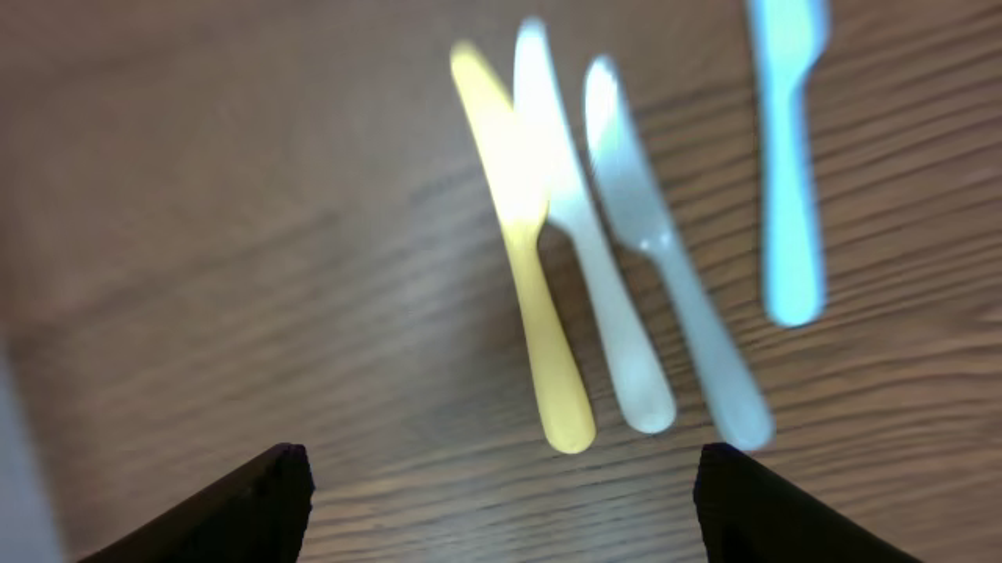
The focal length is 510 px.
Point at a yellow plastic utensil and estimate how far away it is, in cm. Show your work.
Position in the image: (520, 194)
Endpoints: (479, 53), (581, 450)
Size in the image = sqrt((581 - 479)^2 + (450 - 53)^2) = 410 px
Actual size ≈ 17.5 cm
Distance = focal length * actual size / size in the image = 510 * 17.5 / 410 = 21.8 cm
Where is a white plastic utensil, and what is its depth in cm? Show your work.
Position in the image: (642, 221)
Endpoints: (585, 86), (749, 450)
Size in the image = sqrt((749 - 585)^2 + (450 - 86)^2) = 399 px
Actual size ≈ 16.9 cm
Distance = focal length * actual size / size in the image = 510 * 16.9 / 399 = 21.6 cm
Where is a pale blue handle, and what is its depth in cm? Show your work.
Position in the image: (794, 251)
Endpoints: (791, 86), (795, 325)
Size in the image = sqrt((795 - 791)^2 + (325 - 86)^2) = 239 px
Actual size ≈ 9.6 cm
Distance = focal length * actual size / size in the image = 510 * 9.6 / 239 = 20.5 cm
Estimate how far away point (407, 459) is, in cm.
23.5
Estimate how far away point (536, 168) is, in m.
0.209
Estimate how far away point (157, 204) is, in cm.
22.3
